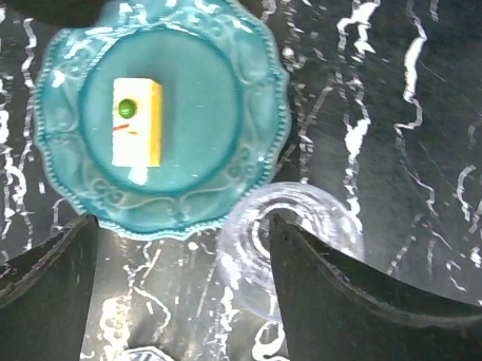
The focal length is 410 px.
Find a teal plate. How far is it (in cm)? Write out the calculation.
Pixel: (181, 34)
Endpoints: (36, 112), (287, 104)
Size in pixels = √((287 − 36)² + (112 − 104)²) = 251 px
True size ≈ 20.1 cm
Depth = focal length × true size / size in pixels = 410 × 20.1 / 251 = 32.8 cm
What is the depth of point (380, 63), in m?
0.315
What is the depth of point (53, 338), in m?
0.099
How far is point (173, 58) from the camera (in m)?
0.333
